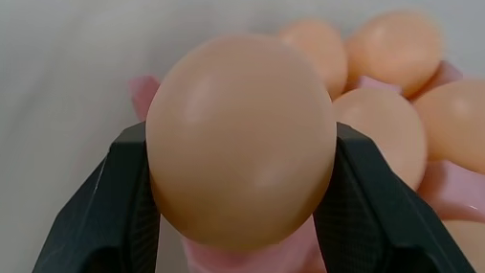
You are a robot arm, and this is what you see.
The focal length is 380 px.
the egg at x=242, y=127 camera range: 2.8 inches
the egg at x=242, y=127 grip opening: 1.5 inches
